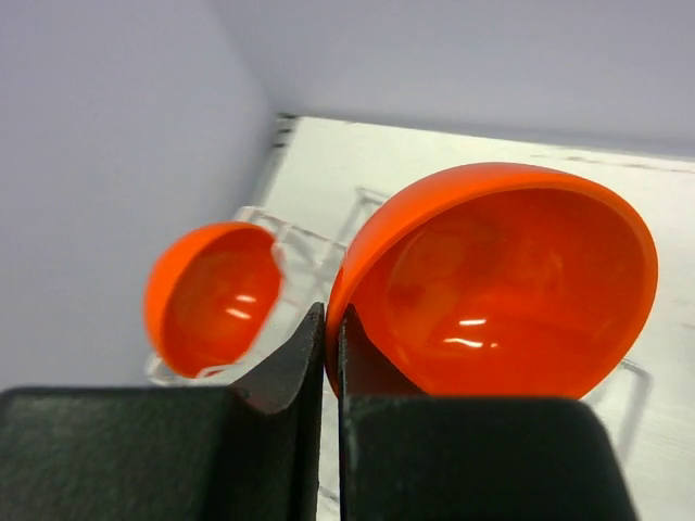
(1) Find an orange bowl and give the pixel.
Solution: (500, 282)
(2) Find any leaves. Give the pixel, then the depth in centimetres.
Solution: I can't tell, because I don't see any leaves.
